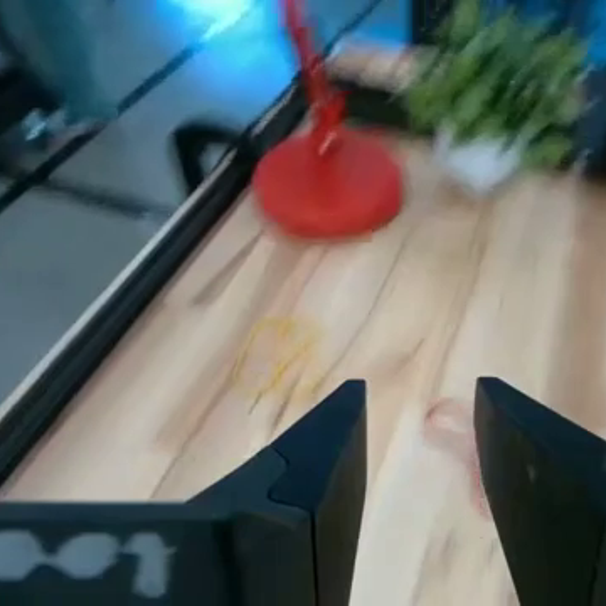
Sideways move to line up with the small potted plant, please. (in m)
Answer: right by 0.087 metres
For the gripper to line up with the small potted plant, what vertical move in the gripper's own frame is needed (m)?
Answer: up by 0.069 metres
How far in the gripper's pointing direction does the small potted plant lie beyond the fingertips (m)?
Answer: 0.389 metres
